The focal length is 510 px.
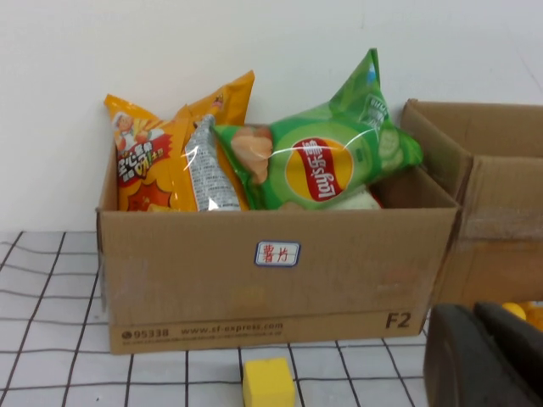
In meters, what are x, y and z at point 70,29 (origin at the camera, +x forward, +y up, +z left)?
(0.523, 0.183, 0.200)

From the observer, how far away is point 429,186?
50.1 centimetres

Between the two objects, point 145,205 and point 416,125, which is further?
point 416,125

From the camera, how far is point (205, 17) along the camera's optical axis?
539mm

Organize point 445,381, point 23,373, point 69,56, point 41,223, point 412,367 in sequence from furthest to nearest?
point 41,223 > point 69,56 > point 412,367 > point 23,373 > point 445,381

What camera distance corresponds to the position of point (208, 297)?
1.441 feet

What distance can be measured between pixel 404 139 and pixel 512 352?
423mm

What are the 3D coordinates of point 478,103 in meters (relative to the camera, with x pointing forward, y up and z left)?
(0.637, 0.131, -0.259)

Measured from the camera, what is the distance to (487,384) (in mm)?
77

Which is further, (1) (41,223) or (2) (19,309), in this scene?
(1) (41,223)

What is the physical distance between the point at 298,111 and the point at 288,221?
0.23 meters

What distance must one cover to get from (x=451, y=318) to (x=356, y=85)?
0.42 metres

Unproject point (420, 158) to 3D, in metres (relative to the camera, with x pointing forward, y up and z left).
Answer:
(0.510, 0.051, -0.150)

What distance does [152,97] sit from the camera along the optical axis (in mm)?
569

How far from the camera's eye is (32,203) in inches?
23.71

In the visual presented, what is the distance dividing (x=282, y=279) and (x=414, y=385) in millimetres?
153

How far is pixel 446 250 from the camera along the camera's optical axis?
512 mm

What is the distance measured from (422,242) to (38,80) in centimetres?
42.0

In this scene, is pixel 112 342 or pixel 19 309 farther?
pixel 19 309

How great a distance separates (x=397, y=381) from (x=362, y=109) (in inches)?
9.87

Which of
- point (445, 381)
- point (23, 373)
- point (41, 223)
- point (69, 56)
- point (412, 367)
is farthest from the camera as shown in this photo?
point (41, 223)

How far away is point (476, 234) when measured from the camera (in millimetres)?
500

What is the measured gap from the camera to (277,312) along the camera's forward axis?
0.47 meters
